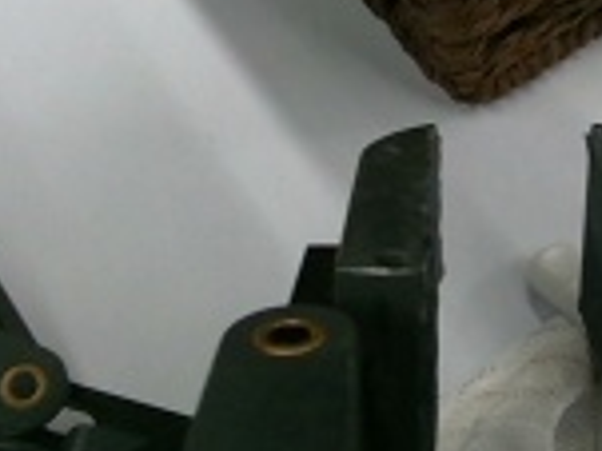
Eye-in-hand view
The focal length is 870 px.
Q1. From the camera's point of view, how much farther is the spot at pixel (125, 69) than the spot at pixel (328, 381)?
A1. 122 mm

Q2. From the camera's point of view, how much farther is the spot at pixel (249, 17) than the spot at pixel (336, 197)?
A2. 24 mm

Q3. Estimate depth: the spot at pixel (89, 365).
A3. 159 mm

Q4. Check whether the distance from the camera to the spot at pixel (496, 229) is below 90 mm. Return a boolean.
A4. false

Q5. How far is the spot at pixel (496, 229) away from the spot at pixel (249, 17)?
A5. 72 mm

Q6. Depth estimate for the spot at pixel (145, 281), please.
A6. 163 mm

